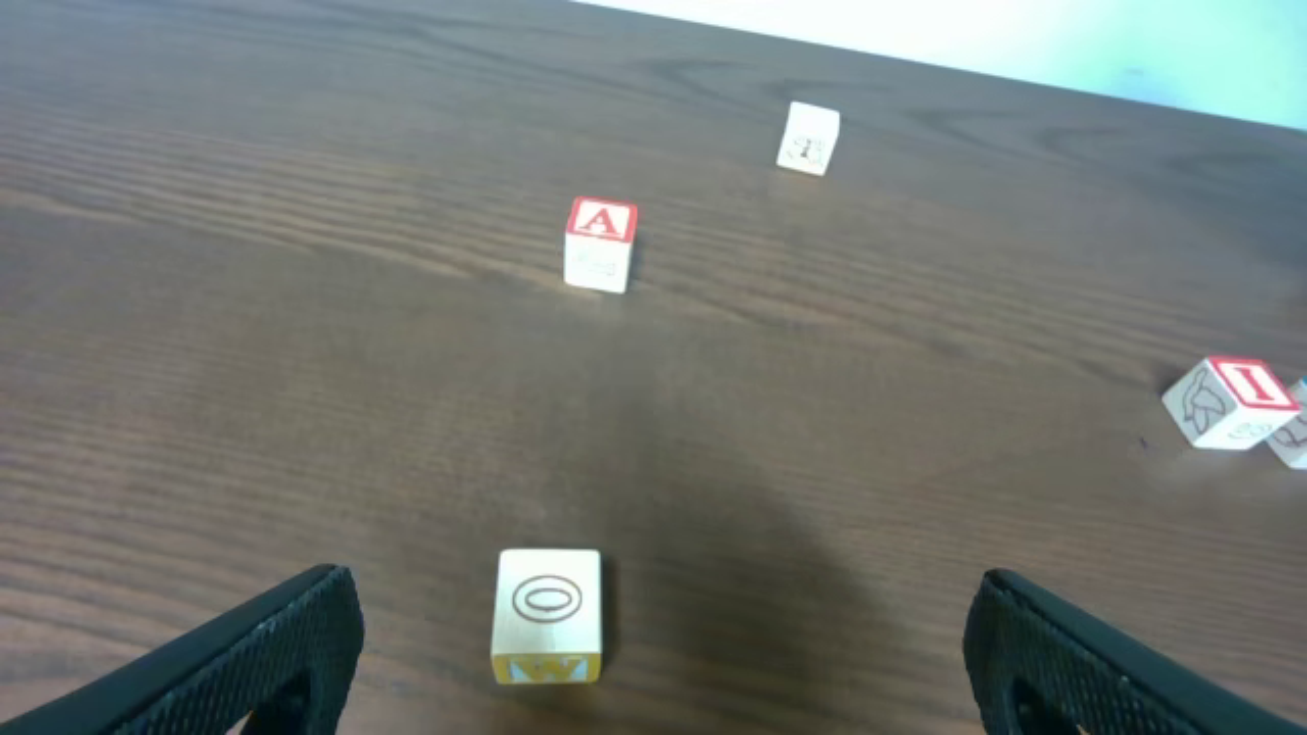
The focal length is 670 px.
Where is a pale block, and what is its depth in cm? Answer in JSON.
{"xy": [809, 135], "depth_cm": 39.3}
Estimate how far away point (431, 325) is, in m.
0.288
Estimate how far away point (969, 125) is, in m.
0.482
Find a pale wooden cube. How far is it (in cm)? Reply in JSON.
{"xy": [601, 223], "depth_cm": 29.9}
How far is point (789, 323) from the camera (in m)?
0.319
